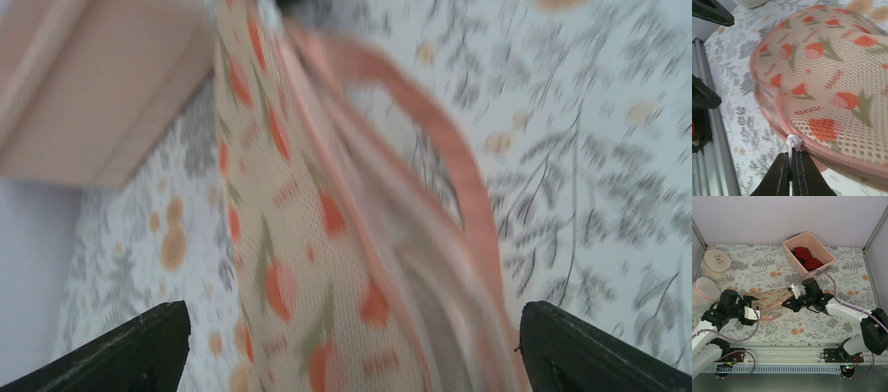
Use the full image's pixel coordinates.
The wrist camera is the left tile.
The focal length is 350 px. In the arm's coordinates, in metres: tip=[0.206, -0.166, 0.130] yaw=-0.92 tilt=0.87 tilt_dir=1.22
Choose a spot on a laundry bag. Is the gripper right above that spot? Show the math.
Laundry bag: pixel (310, 245)
Spot straight below the gripper: (479, 304)
Error right in the picture ≈ -0.054 m
Error up in the picture ≈ 0.030 m
Picture right, in the arm's axes = (cos(yaw), sin(yaw)) = (cos(-0.92), sin(-0.92)) = (0.606, -0.796)
Picture up, in the arm's axes = (-sin(yaw), cos(yaw)) = (0.796, 0.606)
Move = error right × picture right + error up × picture up = -0.054 × (0.606, -0.796) + 0.030 × (0.796, 0.606) = (-0.009, 0.061) m
New position = tip + move = (0.206, -0.166) + (-0.009, 0.061) = (0.197, -0.105) m
Length of the move = √((-0.009)² + 0.061²) = 0.062 m
Lined up (within 0.02 m)? 0.062 ≥ 0.02, so no
